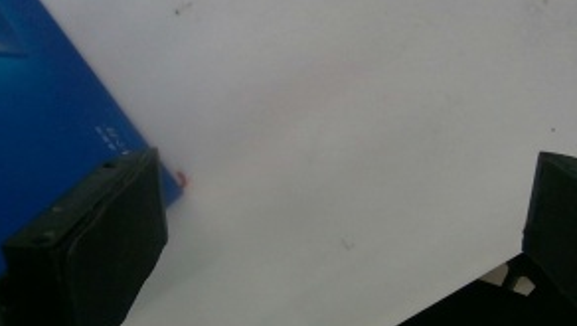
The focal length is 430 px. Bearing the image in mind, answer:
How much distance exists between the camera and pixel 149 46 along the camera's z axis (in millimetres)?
234

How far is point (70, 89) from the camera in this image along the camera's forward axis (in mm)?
206

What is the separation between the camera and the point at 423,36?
0.733 feet

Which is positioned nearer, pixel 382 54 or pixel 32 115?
pixel 32 115

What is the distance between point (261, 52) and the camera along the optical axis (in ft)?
0.76

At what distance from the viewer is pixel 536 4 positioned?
8.51 inches

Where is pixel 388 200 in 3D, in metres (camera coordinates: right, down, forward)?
(0.057, 0.021, 0.245)

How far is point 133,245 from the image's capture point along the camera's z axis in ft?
0.29

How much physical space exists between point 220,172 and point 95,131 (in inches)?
2.77

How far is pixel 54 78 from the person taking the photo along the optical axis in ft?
0.66

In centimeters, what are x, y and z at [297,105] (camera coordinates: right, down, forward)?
(0.5, -3.2, 23.6)

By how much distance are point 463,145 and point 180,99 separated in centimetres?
15.9

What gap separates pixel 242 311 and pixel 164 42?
0.16m

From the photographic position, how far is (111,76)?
0.24 meters

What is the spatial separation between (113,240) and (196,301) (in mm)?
202

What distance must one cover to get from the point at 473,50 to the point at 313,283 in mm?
161

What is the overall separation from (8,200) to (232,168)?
12.1 cm

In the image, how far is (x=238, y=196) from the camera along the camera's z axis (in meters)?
0.25

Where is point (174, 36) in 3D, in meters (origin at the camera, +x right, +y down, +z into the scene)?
(-0.062, -0.069, 0.231)

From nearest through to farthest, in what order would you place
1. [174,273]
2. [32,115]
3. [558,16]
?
[32,115] < [558,16] < [174,273]

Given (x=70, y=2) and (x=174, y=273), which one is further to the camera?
(x=174, y=273)

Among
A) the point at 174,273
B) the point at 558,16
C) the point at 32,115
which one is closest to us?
the point at 32,115
